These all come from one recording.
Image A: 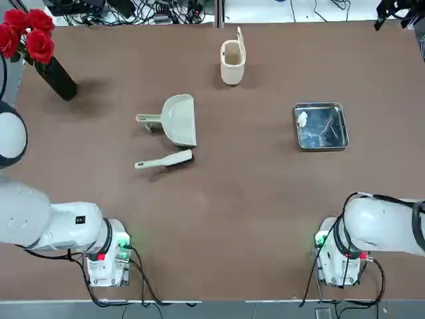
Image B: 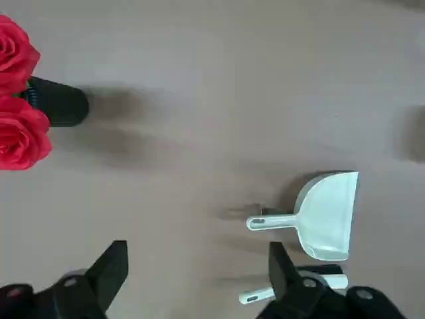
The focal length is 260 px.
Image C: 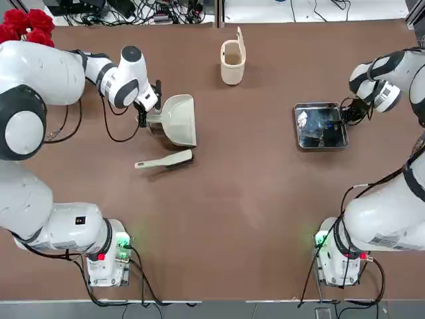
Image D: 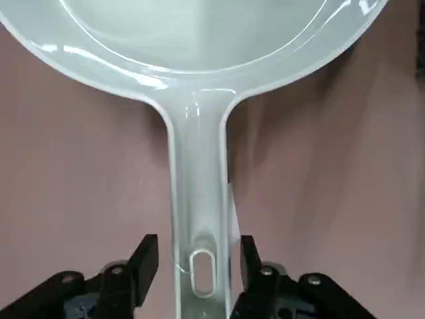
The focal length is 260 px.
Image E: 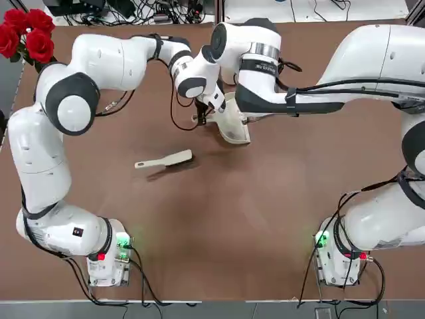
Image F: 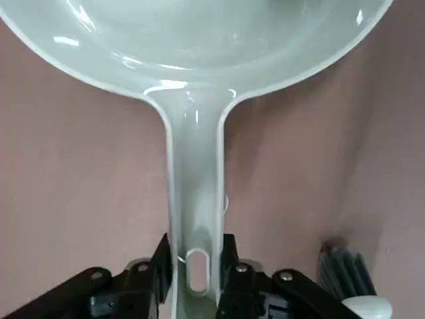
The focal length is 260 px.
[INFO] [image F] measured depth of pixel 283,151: 8.0 in.
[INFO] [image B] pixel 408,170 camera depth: 25.6 in.
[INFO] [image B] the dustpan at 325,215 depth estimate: 25.9 in.
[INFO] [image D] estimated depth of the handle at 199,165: 5.1 in.
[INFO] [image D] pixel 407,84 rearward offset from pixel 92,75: 2.6 in.
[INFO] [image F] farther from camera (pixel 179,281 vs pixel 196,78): Pixel 196,78.
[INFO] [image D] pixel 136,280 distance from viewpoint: 4.3 in.
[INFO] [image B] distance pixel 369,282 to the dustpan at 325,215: 9.3 in.
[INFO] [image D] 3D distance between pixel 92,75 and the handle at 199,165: 2.6 in.
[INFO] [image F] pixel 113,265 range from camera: 9.6 in.
